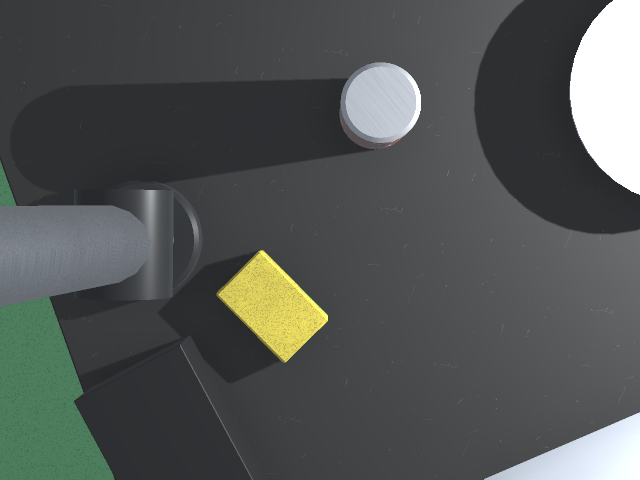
How far is the point at (618, 17) from me, looking through this camera? [centimeters] No need to be exact. Answer in JSON.
Answer: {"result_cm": 103}
How far does the camera sit from the sponge seen at (272, 305)? [centimeters] No need to be exact. Answer in JSON.
Answer: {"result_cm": 104}
If I'm looking through this camera, how far away is the point at (180, 461)? [centimeters] No need to be exact. Answer in JSON.
Answer: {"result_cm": 100}
Checking: how far is the can seen at (379, 105) from my camera right now? [centimeters] No need to be exact. Answer in JSON.
Answer: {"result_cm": 94}
What's the length of the vector from the can seen at (379, 105) to the sponge seen at (272, 305)? [centimeters] No need to be exact. Answer in JSON.
Answer: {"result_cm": 22}
